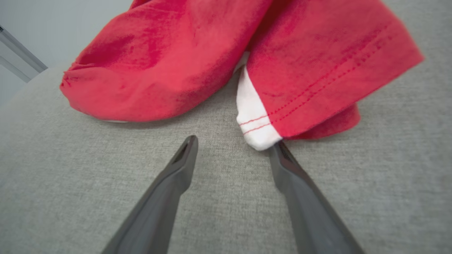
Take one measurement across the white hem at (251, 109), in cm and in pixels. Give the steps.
True size ~ 1.6 cm
Endpoints: (236, 117), (262, 104)
Size in pixels = sqrt((262 - 236)**2 + (117 - 104)**2) = 29 px
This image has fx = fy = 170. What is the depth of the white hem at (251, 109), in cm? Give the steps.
Distance from the camera = focal length * true size / size in pixels = 170 * 1.6 / 29 = 9.4 cm
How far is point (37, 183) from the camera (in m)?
0.143
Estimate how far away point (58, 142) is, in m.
0.167
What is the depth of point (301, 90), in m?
0.086
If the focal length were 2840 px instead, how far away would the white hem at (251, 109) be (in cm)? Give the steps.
Distance from the camera = focal length * true size / size in pixels = 2840 * 1.6 / 29 = 156.7 cm
